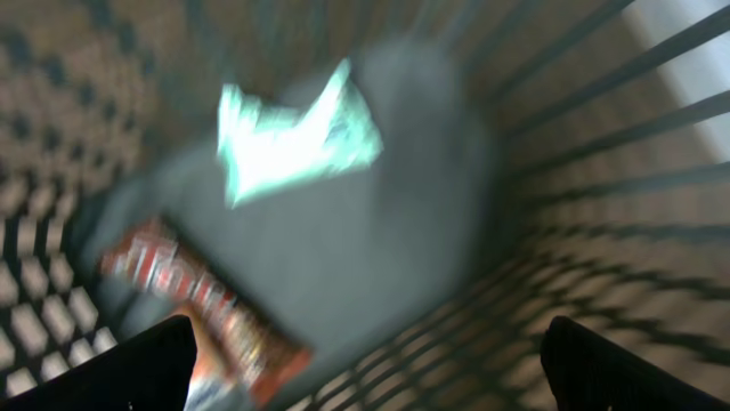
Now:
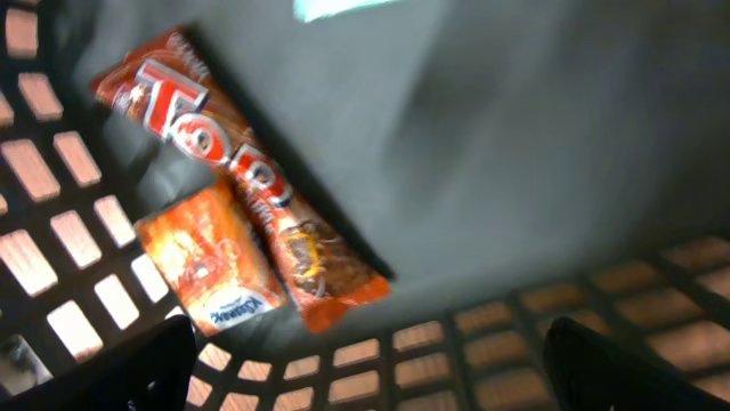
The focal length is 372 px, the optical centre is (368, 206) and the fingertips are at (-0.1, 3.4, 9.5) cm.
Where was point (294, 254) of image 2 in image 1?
[241, 343]
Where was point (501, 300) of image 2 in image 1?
[382, 347]
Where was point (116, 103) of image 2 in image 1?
[116, 263]
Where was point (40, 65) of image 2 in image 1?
[62, 248]
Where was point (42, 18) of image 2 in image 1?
[66, 224]
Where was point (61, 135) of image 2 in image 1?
[75, 289]
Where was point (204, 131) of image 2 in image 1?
[177, 268]
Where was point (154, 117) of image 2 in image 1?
[144, 265]
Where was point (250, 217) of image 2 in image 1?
[207, 328]
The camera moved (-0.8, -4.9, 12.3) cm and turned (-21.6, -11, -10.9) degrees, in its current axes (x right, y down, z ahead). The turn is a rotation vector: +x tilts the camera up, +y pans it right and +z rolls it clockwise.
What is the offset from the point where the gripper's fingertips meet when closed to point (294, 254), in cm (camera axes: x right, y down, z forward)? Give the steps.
Same point in image 1: (241, 343)
Lens distortion: small
With the camera's turn undone = (241, 343) rotated by (21.6, 11, 10.9) degrees = (313, 178)
Disparity in y = 178 - 254 = -76 px
Pixels from centre = 178 - 206 = -28 px
Depth = (focal length * move down - pixels from centre * move ahead) / disparity = (372 * (-4.9) - (-28) * 12.3) / (-76) = (-1822.8 - (-344.4)) / (-76) = -1478.4 / (-76) = 19.5 cm
Right of the camera = (x - centre x) * depth / focal length = (294 - 368) * 19.5 / 372 = -3.9 cm
Down from the camera = (y - centre y) * depth / focal length = (254 - 206) * 19.5 / 372 = 2.5 cm
Offset = (right, down, depth) - fingertips = (-3.9, 2.5, 19.5) - (-0.1, 3.4, 9.5) = (-3.8, -0.9, 10.0) cm
Is that point where the fingertips would close? no
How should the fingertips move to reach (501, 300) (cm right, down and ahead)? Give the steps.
Same point in image 1: (382, 347)
Lens distortion: small
With the camera's turn undone = (382, 347) rotated by (21.6, 11, 10.9) degrees = (439, 209)
Disparity in y = 209 - 300 = -91 px
Pixels from centre = 209 - 206 = 3 px
Depth = (focal length * move down - pixels from centre * move ahead) / disparity = (372 * (-4.9) - 3 * 12.3) / (-91) = (-1822.8 - 36.9) / (-91) = -1859.7 / (-91) = 20.4 cm
Right of the camera = (x - centre x) * depth / focal length = (501 - 368) * 20.4 / 372 = 7.3 cm
Down from the camera = (y - centre y) * depth / focal length = (300 - 206) * 20.4 / 372 = 5.2 cm
Offset = (right, down, depth) - fingertips = (7.3, 5.2, 20.4) - (-0.1, 3.4, 9.5) = (7.4, 1.8, 10.9) cm
Is that point where the fingertips would close? no
